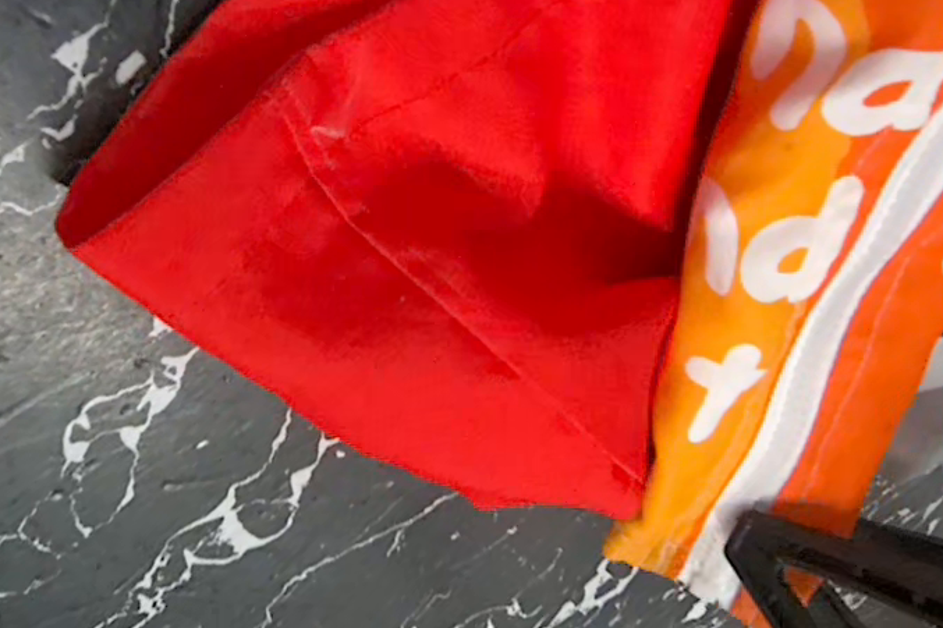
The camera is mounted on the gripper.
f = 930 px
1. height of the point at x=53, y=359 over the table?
Approx. 0.000 m
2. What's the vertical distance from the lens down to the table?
Approx. 0.148 m
